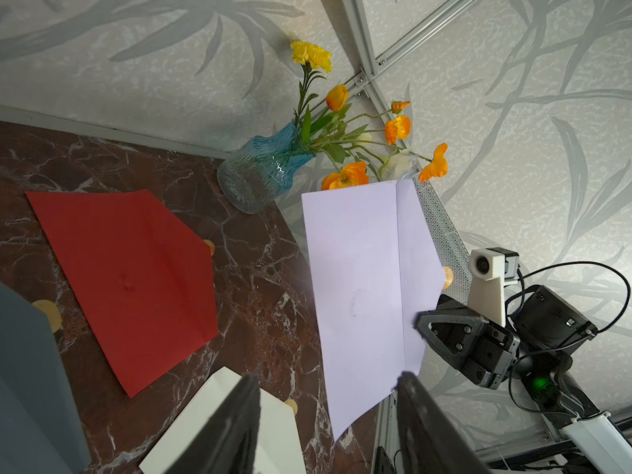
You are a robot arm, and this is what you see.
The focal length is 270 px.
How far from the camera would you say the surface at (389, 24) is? 0.580 meters
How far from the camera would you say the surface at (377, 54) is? 0.658 meters
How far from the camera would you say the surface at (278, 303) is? 0.552 meters
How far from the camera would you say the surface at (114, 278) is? 0.313 meters
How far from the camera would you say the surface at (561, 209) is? 0.616 meters
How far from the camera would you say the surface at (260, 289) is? 0.525 meters
